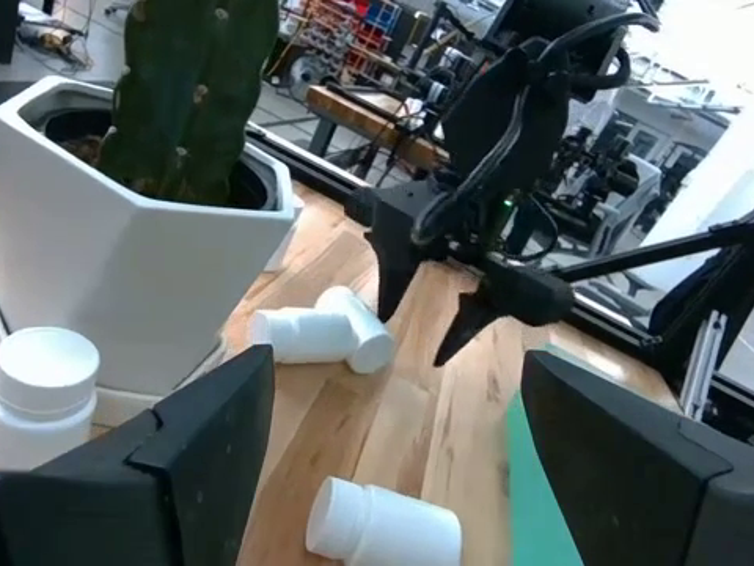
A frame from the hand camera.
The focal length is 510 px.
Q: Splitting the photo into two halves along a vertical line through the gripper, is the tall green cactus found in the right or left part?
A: Left
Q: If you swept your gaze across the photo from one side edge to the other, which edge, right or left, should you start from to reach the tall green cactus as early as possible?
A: Left
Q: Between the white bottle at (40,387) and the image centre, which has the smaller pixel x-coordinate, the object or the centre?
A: The object
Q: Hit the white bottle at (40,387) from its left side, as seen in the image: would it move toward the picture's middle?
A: Yes
